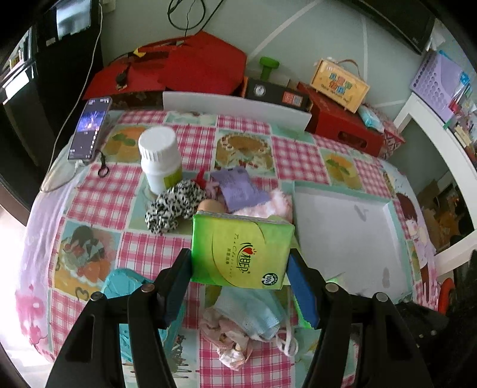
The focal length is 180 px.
<question>If the camera fired its flash, would the purple sachet at (241, 194) catch more of that light than the green tissue pack?</question>
<answer>no</answer>
<question>A time-of-flight sensor at the camera times light round trips. Which gives the longer round trip: the green tissue pack or the purple sachet at (241, 194)?</question>
<answer>the purple sachet</answer>
